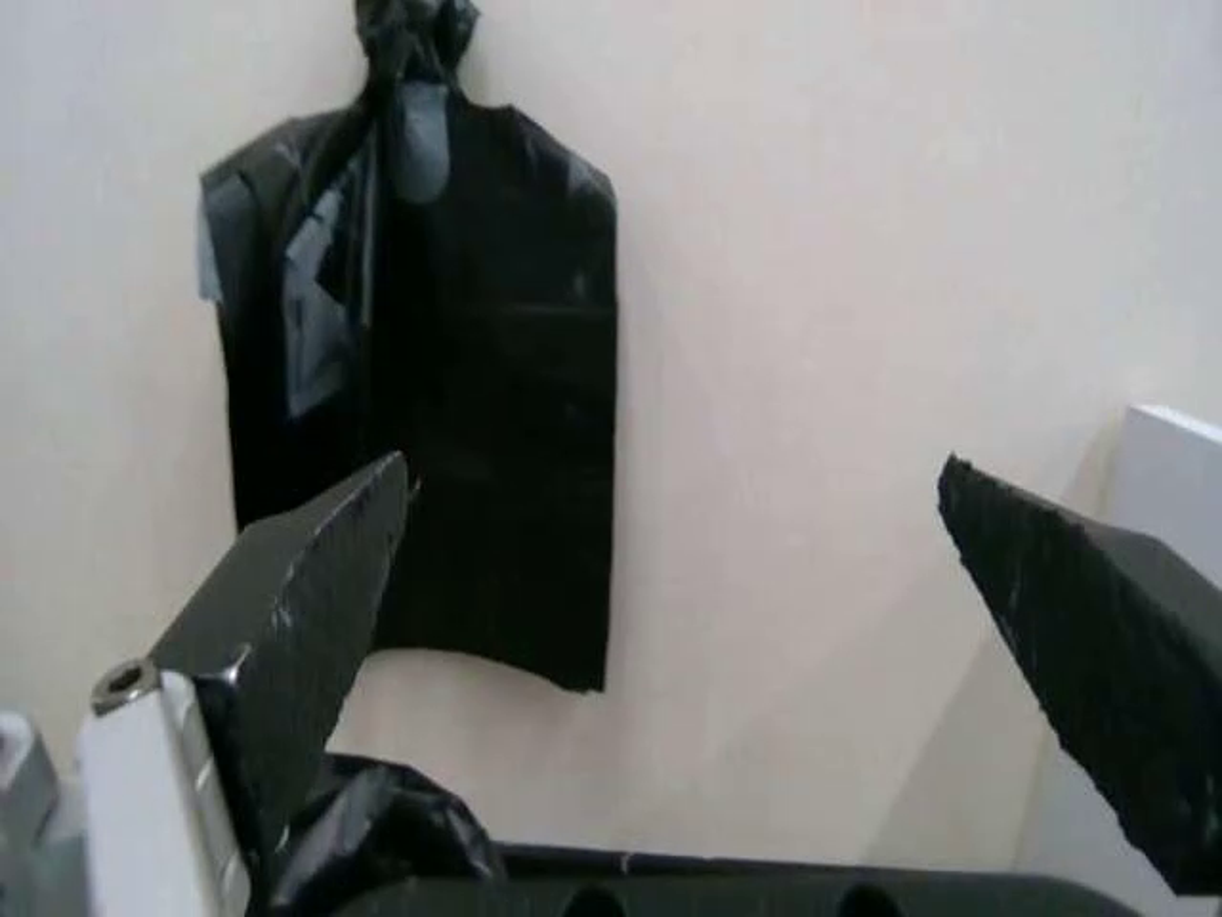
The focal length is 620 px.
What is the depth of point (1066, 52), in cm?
43.4
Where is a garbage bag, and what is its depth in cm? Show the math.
Pixel: (409, 247)
Edge pixels: (224, 344), (615, 344)
Span in pixels = 615 − 224 = 391 px
True span ≈ 26.7 cm
Distance = focal length × true span / span in pixels = 620 × 26.7 / 391 = 42.3 cm
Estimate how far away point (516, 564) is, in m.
0.52
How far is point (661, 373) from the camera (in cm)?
50.6
